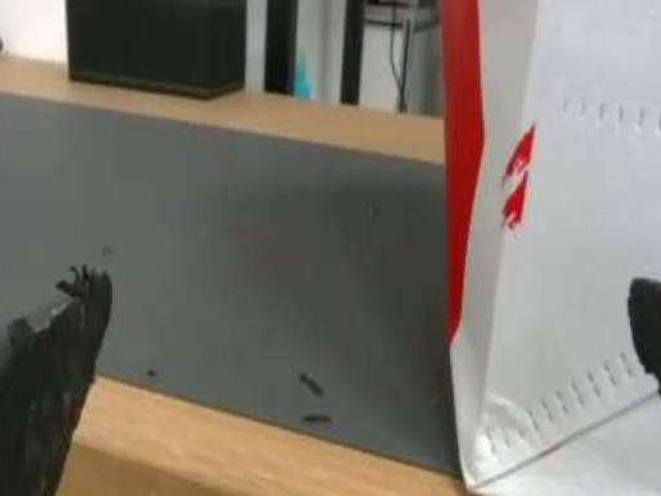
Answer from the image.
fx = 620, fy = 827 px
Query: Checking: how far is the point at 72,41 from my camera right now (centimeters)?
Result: Relative to the camera, the point at 72,41 sits at a depth of 82.2 cm.
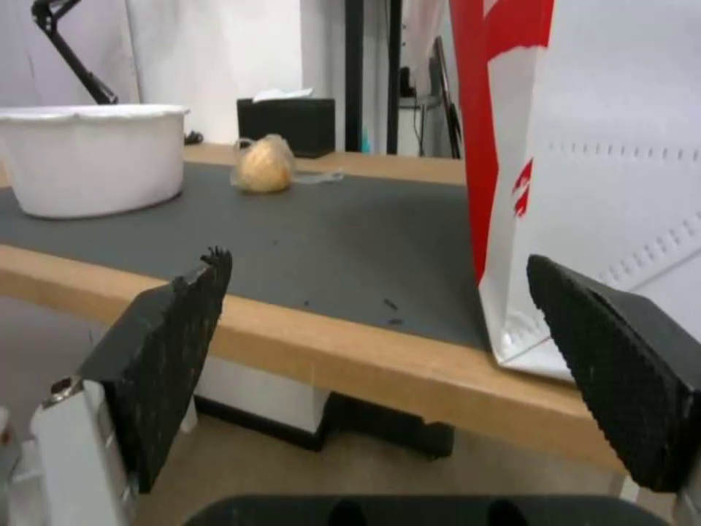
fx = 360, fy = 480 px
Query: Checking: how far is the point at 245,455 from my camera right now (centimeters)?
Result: Relative to the camera, the point at 245,455 sits at a depth of 120.0 cm.
